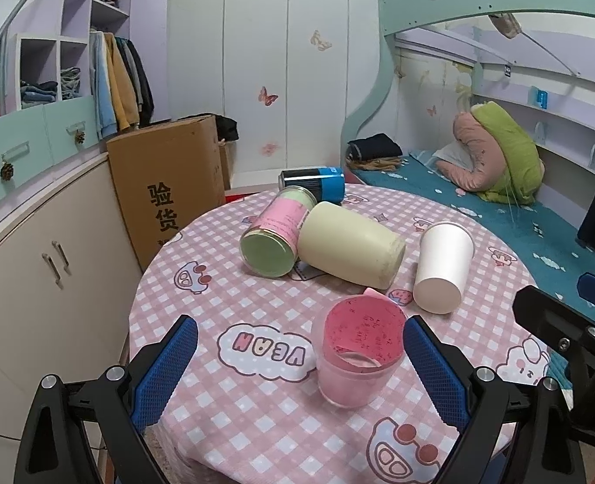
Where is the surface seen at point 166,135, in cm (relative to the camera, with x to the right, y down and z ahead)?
(-49.2, -40.2, 86.9)

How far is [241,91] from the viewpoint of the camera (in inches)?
56.79

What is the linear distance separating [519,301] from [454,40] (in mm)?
2246

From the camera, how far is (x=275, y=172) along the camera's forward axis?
166.8 centimetres

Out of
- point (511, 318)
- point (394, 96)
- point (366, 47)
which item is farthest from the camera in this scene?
point (394, 96)

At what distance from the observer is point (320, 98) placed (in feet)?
5.079

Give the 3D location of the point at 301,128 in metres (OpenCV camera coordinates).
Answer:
(0.024, -0.735, 1.637)

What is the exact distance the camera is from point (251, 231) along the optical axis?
0.295 m

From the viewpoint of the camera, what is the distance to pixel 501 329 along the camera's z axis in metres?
0.218

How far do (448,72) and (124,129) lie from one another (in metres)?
2.152

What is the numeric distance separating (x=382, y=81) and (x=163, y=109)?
1413mm

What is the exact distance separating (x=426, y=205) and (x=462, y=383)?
48.1 centimetres

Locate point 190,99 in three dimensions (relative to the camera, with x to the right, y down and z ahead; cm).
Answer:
(-66.7, -88.3, 140.0)

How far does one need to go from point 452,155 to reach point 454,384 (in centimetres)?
174.8

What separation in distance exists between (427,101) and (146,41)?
1.945m

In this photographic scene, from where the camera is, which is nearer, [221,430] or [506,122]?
[221,430]

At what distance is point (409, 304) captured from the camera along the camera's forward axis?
26.9 centimetres

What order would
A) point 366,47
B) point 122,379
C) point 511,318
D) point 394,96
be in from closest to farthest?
point 122,379 → point 511,318 → point 366,47 → point 394,96

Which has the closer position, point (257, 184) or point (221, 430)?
point (221, 430)

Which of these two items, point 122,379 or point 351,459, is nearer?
point 122,379

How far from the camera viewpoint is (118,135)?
39.29 inches

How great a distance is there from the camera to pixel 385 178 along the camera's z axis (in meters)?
1.422

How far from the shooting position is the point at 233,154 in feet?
5.400
